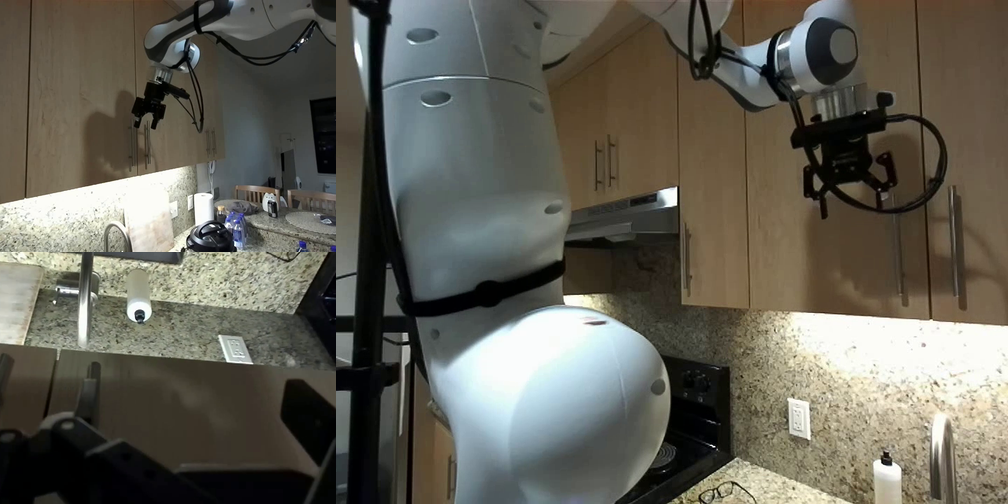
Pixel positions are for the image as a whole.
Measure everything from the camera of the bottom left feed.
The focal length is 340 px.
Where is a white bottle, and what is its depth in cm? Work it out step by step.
Location: (138, 296)
Edges: (127, 296), (150, 296)
Size in pixels = 150 - 127 = 23 px
Actual size ~ 6.0 cm
Depth = focal length * actual size / size in pixels = 340 * 6.0 / 23 = 88.7 cm
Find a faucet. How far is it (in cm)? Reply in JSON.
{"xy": [85, 299], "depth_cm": 64.9}
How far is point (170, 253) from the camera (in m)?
1.011
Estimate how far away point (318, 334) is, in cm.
98.0
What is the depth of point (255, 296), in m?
1.044
